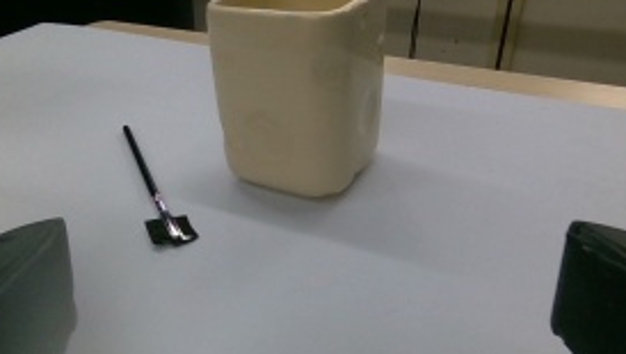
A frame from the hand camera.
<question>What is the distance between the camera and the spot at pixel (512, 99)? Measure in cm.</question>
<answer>41.1 cm</answer>
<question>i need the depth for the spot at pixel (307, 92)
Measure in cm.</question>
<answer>25.4 cm</answer>
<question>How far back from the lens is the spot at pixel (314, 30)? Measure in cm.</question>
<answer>23.8 cm</answer>
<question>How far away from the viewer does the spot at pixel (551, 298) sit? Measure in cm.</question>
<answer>23.0 cm</answer>
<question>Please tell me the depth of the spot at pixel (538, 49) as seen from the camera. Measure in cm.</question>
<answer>141.6 cm</answer>
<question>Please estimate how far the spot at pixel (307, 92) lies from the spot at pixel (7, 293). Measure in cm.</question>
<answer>20.3 cm</answer>
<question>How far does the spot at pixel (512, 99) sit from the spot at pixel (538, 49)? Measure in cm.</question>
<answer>113.5 cm</answer>
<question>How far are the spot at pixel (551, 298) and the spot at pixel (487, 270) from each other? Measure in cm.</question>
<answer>2.9 cm</answer>
